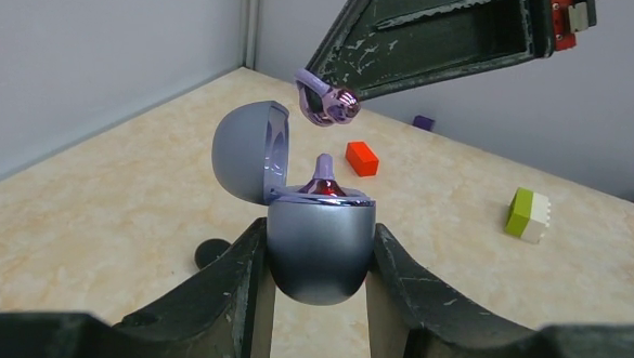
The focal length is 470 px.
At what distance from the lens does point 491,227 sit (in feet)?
1.90

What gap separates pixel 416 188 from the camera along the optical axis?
0.62 m

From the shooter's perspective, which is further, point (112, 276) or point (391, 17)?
point (112, 276)

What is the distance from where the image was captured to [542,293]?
49.4 centimetres

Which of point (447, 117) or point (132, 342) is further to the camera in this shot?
point (447, 117)

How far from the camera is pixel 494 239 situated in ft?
1.83

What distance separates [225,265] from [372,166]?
0.53 metres

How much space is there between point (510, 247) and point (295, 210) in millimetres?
506

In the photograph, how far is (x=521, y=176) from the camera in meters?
0.69

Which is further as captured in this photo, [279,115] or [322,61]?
[322,61]

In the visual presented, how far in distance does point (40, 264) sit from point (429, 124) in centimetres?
62.8

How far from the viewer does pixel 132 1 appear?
2.112ft

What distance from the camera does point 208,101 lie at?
75.0 cm

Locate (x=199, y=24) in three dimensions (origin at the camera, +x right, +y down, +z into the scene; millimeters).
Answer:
(-197, -261, 785)

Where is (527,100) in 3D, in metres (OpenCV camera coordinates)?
(0.336, -0.127, 0.744)

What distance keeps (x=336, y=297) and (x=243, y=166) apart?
39mm

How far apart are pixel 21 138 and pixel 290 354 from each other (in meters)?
0.43

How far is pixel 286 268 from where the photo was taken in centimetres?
11.1

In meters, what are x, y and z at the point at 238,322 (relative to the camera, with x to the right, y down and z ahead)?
(-0.016, 0.029, 0.094)

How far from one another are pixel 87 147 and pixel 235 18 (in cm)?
40.1

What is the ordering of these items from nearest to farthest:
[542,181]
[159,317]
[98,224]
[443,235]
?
[159,317] < [98,224] < [443,235] < [542,181]

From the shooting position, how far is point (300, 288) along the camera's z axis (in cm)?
11.2

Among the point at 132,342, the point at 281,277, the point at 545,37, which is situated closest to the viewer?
the point at 132,342
